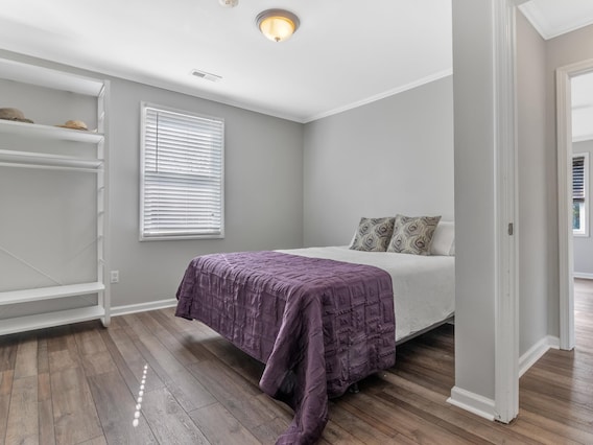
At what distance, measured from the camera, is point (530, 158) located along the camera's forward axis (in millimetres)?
2254

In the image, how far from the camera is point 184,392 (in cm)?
184

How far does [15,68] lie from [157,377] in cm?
263

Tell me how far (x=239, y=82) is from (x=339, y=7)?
59.8 inches

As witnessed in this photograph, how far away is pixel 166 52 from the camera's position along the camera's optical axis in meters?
2.84

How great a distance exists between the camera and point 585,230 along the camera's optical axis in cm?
545

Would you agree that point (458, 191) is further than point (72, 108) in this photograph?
No

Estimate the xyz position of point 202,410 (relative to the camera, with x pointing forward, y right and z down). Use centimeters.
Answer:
(166, -49, 96)

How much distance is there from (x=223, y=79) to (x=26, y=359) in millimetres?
2938

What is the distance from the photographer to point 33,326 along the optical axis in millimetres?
2533

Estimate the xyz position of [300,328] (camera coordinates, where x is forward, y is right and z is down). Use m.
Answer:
(1.63, 0.02, 0.53)

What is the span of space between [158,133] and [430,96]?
9.59 ft

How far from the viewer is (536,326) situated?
2.31m

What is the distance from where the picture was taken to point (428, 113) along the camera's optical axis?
341 centimetres

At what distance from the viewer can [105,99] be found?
109 inches

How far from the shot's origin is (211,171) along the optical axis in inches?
155

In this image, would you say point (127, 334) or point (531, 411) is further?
point (127, 334)

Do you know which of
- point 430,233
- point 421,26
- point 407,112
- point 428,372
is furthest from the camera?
point 407,112

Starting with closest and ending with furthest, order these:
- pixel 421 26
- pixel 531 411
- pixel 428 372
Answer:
pixel 531 411 < pixel 428 372 < pixel 421 26

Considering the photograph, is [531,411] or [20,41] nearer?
[531,411]

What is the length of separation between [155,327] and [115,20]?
8.17ft

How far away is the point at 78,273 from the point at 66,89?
1.71 m

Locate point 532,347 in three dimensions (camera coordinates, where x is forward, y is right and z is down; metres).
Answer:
(2.26, 1.63, 0.86)
